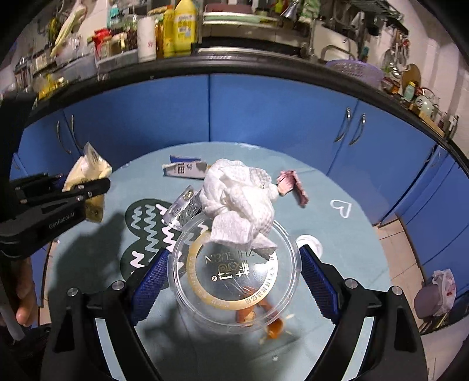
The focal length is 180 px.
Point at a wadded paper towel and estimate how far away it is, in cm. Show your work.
Location: (240, 202)
Edges: (229, 246), (254, 167)
Size in the image = √((254 − 229)² + (246 − 167)²) = 83 px
True size ≈ 4.7 cm
Distance = focal length × true size / size in the image = 180 × 4.7 / 83 = 10.2 cm
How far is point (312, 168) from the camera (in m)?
0.353
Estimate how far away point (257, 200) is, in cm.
9.5
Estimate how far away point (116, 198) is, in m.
0.265
